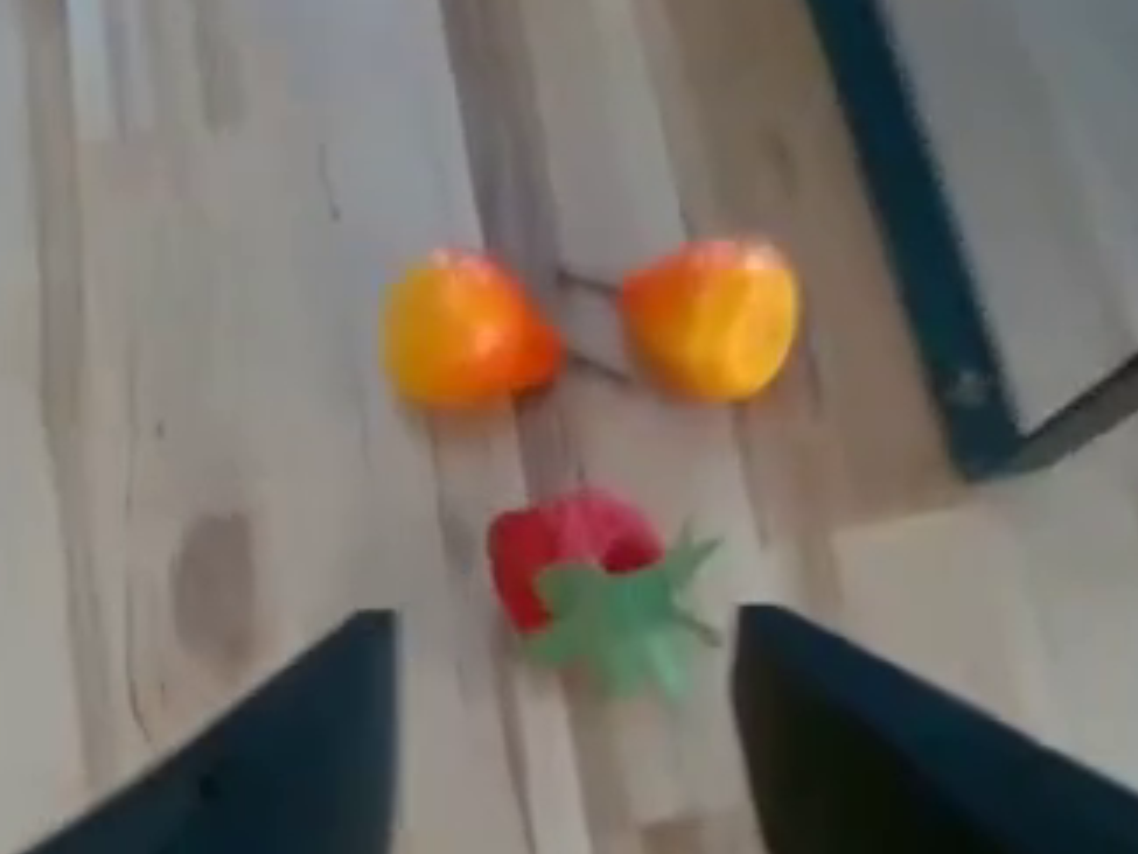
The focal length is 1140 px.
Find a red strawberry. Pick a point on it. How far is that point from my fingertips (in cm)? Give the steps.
Where the fingertips would meet: pixel (588, 644), depth ≈ 10.9 cm
Red strawberry: pixel (590, 579), depth ≈ 19.5 cm
Ahead = object depth - fingertip depth = 19.5 - 10.9 = 8.6 cm
Right of the fingertips ≈ 0.9 cm
Down from the fingertips ≈ 0.3 cm
Straight-line distance = √(ahead² + right² + down²) = √(8.6² + 0.9² + 0.3²) = 8.7 cm
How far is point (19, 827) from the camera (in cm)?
21.7
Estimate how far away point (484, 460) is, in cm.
23.4
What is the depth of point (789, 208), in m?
0.248
